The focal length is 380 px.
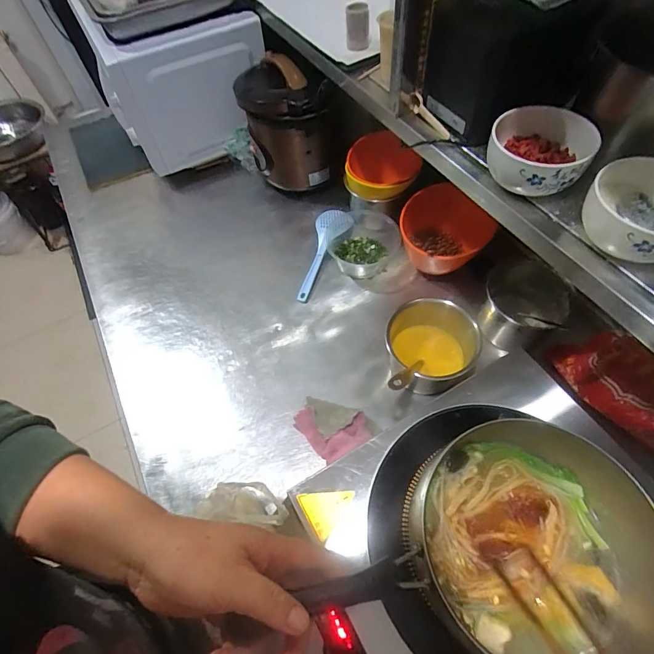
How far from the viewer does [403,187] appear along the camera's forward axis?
28.51 inches

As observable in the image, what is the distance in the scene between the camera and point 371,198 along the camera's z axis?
0.746 meters

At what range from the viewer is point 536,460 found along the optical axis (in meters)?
0.425

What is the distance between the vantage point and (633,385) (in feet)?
1.793

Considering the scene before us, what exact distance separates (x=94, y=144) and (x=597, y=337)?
1.299 m

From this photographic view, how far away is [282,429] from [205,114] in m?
0.687

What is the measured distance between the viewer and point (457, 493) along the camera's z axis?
412 mm

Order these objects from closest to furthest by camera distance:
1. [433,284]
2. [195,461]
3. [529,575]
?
[529,575] < [195,461] < [433,284]

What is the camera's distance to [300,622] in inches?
9.79

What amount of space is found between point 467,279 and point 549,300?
5.43 inches

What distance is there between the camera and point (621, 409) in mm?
550

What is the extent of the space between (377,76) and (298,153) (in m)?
0.222

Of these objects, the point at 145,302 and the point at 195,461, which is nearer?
the point at 195,461

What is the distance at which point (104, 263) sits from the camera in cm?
79.8

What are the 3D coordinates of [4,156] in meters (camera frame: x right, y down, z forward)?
(-1.310, -0.694, 1.564)

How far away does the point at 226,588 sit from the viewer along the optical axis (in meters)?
0.246

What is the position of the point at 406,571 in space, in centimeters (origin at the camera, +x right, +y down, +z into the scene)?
(6.4, 19.8, 31.1)

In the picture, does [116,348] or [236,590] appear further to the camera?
[116,348]

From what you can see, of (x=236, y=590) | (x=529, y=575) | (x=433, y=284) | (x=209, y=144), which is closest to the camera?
(x=236, y=590)

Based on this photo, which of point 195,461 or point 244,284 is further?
point 244,284

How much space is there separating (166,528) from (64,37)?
6.262 feet

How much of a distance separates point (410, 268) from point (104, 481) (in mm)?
613

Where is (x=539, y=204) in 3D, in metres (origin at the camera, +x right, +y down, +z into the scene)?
(0.242, -0.140, 0.440)
